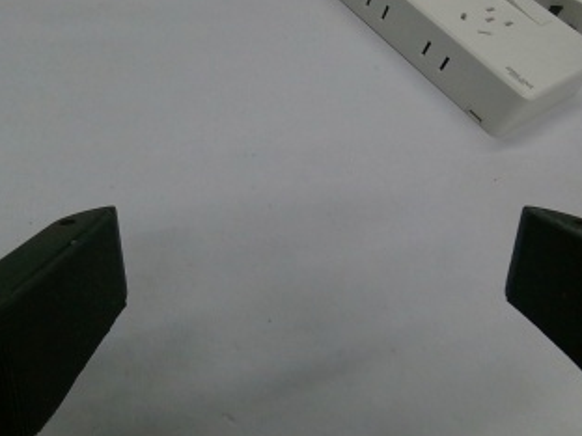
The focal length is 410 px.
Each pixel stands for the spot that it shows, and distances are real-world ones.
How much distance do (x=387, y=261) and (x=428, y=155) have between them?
0.198 feet

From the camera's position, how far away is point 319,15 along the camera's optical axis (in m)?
0.218

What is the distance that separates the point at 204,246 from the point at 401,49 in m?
0.154

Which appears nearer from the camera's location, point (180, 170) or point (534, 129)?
point (180, 170)

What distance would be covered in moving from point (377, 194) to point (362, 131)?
0.034m

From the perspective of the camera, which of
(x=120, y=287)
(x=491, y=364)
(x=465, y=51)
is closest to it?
(x=120, y=287)

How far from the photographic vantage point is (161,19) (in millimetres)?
187

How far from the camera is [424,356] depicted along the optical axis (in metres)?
0.127

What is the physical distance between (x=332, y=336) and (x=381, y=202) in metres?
0.058

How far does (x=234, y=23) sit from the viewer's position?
19.8cm

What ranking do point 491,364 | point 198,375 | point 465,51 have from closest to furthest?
point 198,375 → point 491,364 → point 465,51

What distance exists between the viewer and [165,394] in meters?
0.106

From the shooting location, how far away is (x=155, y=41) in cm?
17.8

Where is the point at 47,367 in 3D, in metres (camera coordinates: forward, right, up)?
(0.066, -0.040, -0.025)

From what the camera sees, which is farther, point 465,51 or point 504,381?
point 465,51

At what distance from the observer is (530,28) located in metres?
0.209

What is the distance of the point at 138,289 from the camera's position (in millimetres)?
119

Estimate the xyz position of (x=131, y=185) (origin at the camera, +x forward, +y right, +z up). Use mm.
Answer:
(137, -54, 11)

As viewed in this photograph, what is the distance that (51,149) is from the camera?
0.137 m

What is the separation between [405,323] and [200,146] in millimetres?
96

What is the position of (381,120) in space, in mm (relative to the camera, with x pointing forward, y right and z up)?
(183, 41, 44)

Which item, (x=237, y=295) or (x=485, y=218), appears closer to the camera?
(x=237, y=295)

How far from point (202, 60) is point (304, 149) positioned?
0.063m
